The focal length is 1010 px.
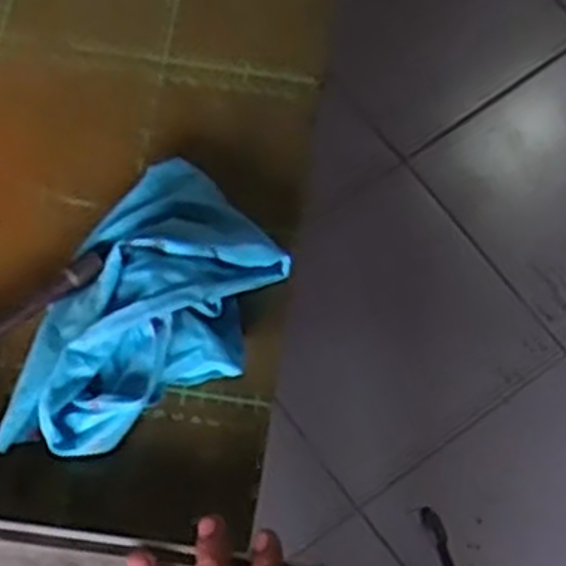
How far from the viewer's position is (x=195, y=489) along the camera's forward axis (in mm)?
523

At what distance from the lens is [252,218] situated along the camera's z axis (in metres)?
0.557

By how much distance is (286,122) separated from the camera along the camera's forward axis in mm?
583

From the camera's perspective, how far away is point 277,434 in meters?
1.340

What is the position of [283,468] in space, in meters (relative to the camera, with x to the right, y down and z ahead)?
(0.001, 0.250, 1.341)

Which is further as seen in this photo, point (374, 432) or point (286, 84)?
point (374, 432)

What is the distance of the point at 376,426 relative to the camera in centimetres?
135.3

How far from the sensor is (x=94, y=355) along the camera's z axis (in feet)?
1.698

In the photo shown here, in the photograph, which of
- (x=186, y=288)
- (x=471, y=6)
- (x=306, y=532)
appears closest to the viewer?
(x=186, y=288)

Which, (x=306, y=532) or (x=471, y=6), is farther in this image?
(x=471, y=6)

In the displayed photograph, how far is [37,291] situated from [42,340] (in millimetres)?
36

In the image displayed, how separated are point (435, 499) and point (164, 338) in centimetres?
91.8

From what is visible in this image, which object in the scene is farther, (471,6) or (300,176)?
(471,6)

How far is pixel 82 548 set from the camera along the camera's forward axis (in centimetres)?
47.5

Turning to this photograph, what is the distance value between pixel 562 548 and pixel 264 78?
97.6 centimetres

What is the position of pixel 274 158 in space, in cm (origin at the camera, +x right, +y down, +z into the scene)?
(-0.5, -7.0, 57.6)

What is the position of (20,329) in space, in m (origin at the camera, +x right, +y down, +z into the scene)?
(-0.142, 0.025, 0.542)

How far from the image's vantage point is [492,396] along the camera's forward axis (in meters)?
1.388

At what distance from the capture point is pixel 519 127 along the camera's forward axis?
163.6 centimetres

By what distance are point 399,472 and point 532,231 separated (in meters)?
0.491

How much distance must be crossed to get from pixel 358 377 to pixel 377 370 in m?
0.029

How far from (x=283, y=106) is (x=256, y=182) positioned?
50mm

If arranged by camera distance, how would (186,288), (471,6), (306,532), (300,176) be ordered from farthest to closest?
(471,6) > (306,532) > (300,176) > (186,288)
